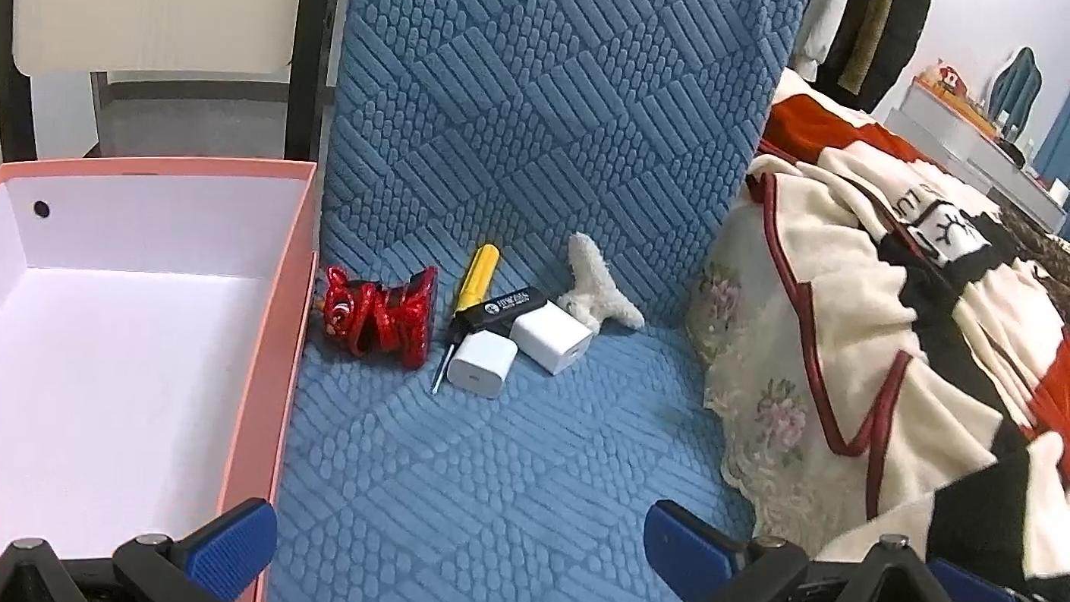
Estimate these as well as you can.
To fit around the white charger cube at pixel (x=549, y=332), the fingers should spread 0.058 m.
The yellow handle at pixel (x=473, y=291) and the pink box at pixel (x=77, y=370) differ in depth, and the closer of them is the pink box.
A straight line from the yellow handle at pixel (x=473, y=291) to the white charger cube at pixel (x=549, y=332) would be 0.074 m long.
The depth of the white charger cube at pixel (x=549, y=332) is 0.474 m.
